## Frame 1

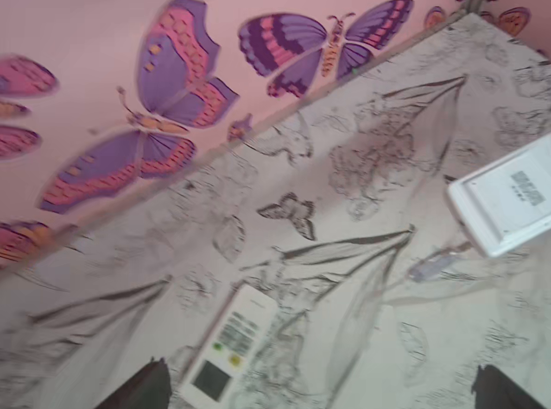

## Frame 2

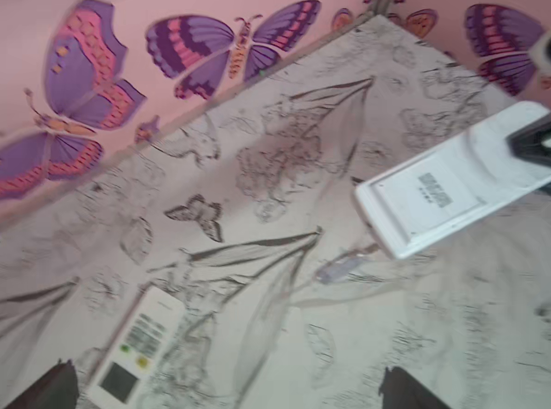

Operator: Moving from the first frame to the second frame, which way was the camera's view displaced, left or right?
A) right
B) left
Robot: A) right
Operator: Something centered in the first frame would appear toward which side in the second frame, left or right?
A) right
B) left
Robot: B) left
